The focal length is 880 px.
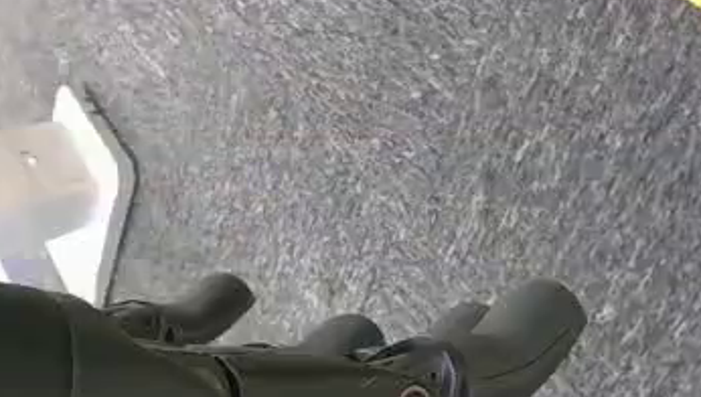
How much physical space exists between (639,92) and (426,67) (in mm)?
213

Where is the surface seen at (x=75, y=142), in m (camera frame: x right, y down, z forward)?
(-0.420, -0.085, 1.329)

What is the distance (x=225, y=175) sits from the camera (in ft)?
3.46

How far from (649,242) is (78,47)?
97.4cm

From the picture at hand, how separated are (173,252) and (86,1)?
0.41 metres

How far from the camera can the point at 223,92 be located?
1.04m

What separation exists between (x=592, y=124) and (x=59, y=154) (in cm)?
89.5

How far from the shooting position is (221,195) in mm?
1065

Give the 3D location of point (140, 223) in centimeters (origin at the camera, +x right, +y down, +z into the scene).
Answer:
(-29.7, 3.6, 123.4)

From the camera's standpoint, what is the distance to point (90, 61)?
1.30m

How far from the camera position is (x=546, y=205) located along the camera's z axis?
2.311 feet

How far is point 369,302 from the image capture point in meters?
0.88

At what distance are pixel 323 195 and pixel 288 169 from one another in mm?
63

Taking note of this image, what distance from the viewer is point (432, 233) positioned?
80.2 cm

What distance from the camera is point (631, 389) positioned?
660 millimetres

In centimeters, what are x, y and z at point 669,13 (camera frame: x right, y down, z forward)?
(21.9, -12.8, 60.7)

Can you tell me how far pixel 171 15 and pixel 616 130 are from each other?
0.65 meters

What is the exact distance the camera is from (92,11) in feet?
4.18
